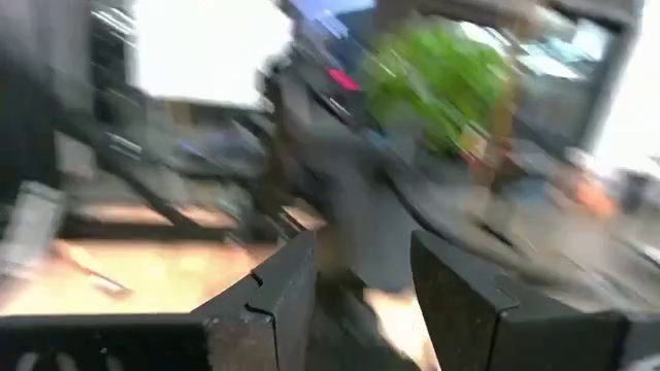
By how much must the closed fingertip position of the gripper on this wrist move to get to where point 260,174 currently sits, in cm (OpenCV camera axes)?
(-15.8, -4.0, 54.4)

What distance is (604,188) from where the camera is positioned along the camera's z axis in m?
3.612

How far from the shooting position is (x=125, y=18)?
246.5 centimetres

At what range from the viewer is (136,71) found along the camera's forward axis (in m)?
2.588

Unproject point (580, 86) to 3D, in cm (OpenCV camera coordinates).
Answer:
(245.3, -100.7, 336.0)

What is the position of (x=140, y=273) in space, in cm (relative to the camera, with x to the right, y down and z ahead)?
(-32.1, 14.4, 54.7)

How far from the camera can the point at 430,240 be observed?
9.6 cm

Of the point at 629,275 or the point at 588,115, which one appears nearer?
the point at 629,275

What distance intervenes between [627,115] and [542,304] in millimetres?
4487

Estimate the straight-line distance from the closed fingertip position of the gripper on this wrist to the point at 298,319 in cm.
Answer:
4.0

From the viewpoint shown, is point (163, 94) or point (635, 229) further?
point (635, 229)

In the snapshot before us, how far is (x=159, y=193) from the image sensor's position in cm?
63.8

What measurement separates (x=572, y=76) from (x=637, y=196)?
4.904ft

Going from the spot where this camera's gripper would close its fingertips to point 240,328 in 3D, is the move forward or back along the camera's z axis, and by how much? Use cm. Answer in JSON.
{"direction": "back", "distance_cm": 6.6}

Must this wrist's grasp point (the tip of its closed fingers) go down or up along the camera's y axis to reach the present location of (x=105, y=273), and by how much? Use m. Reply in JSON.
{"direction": "down", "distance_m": 0.122}

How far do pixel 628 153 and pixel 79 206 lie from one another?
458.2 centimetres

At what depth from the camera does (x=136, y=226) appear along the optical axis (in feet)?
2.170

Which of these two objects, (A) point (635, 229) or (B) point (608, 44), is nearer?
(B) point (608, 44)

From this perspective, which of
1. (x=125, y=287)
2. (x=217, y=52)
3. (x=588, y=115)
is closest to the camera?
(x=125, y=287)

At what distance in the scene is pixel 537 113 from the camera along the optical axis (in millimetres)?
3438

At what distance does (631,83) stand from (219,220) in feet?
13.805

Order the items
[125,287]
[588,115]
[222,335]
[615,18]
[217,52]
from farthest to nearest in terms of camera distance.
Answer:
1. [588,115]
2. [615,18]
3. [217,52]
4. [125,287]
5. [222,335]

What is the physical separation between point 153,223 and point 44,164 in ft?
0.662

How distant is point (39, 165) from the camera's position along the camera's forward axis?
0.547 metres

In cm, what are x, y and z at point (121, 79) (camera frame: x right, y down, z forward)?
(-168.5, -83.0, 260.9)

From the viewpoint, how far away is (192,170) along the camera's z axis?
3.070 ft

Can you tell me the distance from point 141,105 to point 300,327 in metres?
3.104
